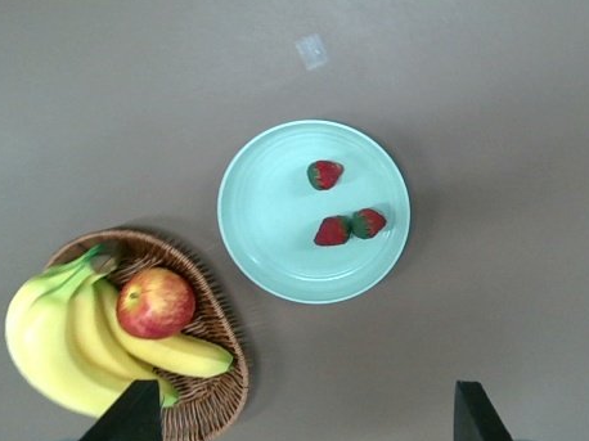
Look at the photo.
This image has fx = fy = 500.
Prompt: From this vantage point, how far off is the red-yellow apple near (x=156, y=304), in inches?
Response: That's 19.8 in.

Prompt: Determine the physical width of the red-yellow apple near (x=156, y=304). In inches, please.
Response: About 3.1 in.

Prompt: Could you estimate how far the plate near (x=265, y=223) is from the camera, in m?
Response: It's roughly 0.538 m from the lens.

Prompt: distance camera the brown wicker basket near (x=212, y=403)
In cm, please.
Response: 59.3 cm or so.

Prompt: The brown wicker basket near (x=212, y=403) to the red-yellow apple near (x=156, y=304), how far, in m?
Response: approx 0.167 m

